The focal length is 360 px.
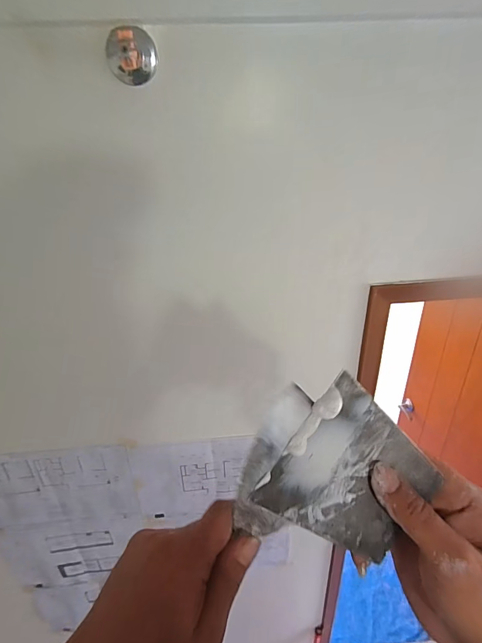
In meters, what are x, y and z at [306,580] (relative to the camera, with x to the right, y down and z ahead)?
(0.344, 1.362, 1.916)

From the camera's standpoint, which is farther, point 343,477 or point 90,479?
point 90,479

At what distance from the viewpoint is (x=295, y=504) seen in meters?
0.253

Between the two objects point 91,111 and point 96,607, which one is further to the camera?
point 91,111

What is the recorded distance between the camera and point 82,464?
904 millimetres

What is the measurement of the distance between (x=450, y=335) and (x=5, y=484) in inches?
71.01

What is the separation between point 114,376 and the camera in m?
0.854

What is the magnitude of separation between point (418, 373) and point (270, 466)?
1975 millimetres

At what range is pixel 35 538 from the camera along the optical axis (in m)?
1.040

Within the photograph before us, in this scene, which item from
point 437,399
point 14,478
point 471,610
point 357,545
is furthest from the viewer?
point 437,399

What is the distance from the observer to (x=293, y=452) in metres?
0.250

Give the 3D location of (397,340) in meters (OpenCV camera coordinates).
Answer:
(0.877, 0.107, 2.043)

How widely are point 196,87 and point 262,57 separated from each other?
0.423 ft

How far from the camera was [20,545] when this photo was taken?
3.431ft

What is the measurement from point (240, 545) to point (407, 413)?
81.34 inches

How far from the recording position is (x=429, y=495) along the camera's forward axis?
9.64 inches

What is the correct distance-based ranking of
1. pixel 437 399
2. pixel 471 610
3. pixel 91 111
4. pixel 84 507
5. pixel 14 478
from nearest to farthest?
1. pixel 471 610
2. pixel 91 111
3. pixel 14 478
4. pixel 84 507
5. pixel 437 399

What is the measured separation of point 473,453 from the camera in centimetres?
167.5

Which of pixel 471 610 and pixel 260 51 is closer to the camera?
pixel 471 610

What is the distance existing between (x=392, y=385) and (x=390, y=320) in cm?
38.6

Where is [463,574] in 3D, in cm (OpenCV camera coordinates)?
(12.5, 14.2, 20.5)

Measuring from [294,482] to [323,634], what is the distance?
169.3 cm

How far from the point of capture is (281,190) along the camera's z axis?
2.232 feet
